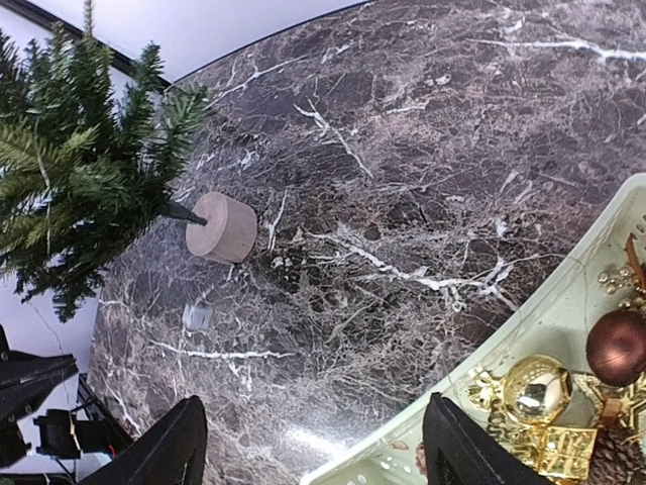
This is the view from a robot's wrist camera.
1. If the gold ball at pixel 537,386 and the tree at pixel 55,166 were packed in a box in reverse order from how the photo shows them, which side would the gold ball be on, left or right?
left
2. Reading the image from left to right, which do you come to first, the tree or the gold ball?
the tree
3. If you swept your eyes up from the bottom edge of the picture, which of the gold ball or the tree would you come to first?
the gold ball
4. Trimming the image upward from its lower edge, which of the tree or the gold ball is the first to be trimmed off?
the gold ball
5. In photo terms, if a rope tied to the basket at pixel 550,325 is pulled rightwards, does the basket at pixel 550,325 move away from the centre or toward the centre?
away from the centre
